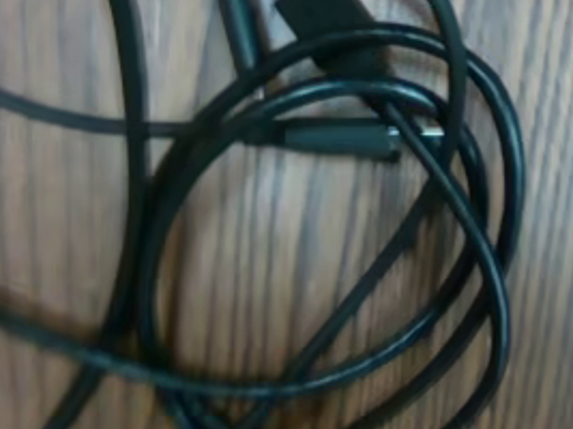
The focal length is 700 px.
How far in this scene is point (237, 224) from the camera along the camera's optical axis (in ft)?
0.60

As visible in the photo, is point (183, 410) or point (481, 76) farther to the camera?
point (183, 410)

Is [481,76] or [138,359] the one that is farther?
[138,359]

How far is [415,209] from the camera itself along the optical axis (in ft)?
0.56

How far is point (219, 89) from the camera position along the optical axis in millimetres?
181

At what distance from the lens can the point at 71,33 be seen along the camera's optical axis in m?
0.19

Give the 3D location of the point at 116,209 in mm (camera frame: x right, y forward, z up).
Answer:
(-41, 189, 1)

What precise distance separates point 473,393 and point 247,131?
87mm

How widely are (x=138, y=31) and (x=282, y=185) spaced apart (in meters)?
0.05

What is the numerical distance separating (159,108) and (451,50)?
0.07 meters

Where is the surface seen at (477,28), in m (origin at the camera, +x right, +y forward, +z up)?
(0.047, 0.167, 0.046)

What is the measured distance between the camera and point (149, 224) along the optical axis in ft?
0.61

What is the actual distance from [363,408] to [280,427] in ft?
0.07

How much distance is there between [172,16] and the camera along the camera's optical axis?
182 mm

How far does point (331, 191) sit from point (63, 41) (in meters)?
0.07

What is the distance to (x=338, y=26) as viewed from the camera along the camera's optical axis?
161 millimetres

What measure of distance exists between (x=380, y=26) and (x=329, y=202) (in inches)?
1.77

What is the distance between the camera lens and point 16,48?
19.0 centimetres

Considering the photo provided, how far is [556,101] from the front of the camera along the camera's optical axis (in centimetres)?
16.5

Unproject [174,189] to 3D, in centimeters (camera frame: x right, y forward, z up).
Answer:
(-2.6, 18.2, 0.6)
